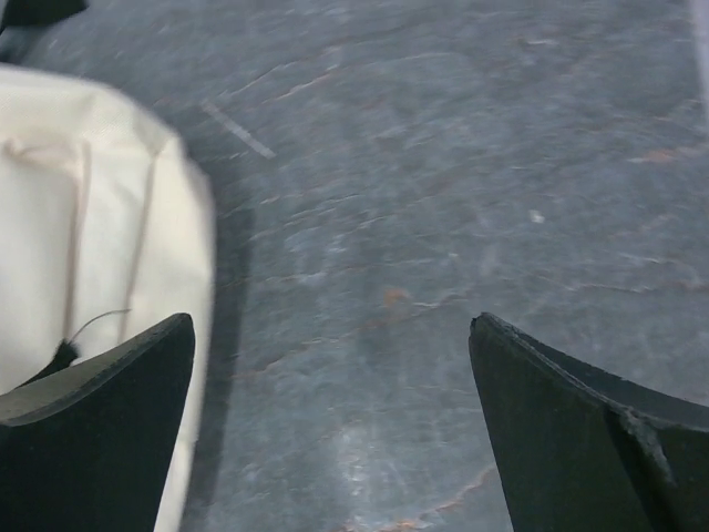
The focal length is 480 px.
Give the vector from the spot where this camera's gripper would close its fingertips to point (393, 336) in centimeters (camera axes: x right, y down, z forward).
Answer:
(3.4, 3.1, 18.2)

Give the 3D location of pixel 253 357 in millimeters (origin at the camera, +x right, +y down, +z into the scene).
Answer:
(-69, 62, 320)

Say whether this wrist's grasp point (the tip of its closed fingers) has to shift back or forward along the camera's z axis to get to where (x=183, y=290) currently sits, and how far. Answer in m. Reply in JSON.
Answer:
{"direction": "forward", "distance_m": 0.130}

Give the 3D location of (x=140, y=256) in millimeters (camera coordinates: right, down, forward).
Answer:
(-126, -6, 276)

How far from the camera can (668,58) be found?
0.40m

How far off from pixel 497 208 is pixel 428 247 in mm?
62

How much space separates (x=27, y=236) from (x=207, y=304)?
102 mm

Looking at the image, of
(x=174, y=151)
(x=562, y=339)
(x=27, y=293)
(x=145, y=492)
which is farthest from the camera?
(x=562, y=339)

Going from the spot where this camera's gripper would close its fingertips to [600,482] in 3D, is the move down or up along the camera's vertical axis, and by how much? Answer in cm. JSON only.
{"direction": "down", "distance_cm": 1.8}

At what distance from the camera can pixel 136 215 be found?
0.901ft

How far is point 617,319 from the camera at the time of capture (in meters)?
0.35

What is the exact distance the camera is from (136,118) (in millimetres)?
264

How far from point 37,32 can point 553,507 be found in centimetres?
44.4

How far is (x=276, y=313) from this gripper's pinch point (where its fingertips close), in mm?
185

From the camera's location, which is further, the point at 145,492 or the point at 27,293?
the point at 27,293

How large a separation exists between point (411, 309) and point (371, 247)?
52 millimetres

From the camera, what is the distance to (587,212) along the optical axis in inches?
14.35

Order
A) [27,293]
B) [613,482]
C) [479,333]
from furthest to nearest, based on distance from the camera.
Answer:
1. [27,293]
2. [479,333]
3. [613,482]

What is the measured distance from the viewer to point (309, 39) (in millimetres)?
374

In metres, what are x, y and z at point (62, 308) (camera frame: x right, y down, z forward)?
(-0.159, 0.023, 0.253)

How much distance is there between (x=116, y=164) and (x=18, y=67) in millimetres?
160

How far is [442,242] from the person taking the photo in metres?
0.35

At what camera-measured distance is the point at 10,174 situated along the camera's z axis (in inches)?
9.83

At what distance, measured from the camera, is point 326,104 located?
0.36 metres

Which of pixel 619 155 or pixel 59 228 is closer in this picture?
pixel 59 228

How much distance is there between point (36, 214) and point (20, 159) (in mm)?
33
